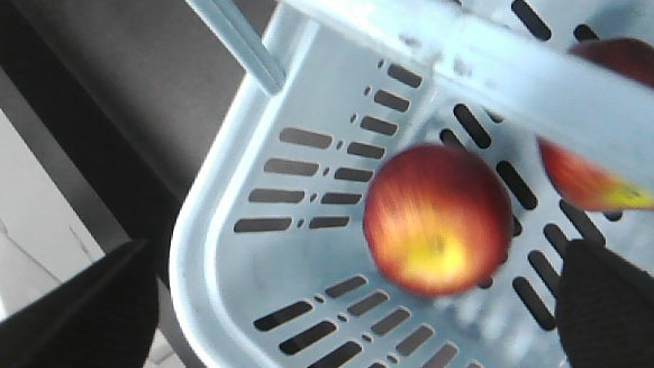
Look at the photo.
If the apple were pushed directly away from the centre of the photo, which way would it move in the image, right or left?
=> right
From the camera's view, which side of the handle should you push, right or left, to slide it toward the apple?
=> right
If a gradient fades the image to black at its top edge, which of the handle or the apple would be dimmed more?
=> the handle
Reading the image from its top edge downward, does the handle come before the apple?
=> yes
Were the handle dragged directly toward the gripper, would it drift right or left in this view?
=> left
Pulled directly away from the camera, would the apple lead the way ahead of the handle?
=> yes
